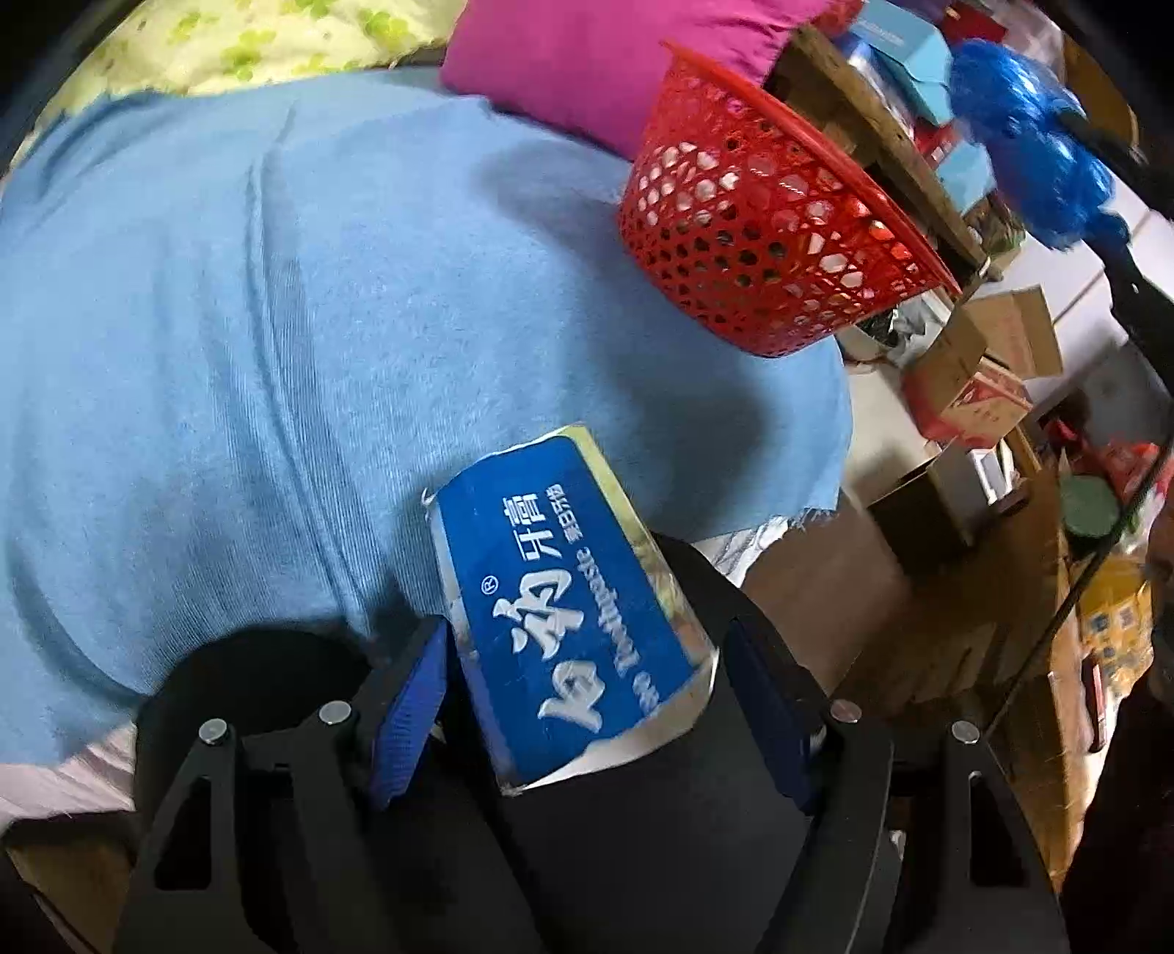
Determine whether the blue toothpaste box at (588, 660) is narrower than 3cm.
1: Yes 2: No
2
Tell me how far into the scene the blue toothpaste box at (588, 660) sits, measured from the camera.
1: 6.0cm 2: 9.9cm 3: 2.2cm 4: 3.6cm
2
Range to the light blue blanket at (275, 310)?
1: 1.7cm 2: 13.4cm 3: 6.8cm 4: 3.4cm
2
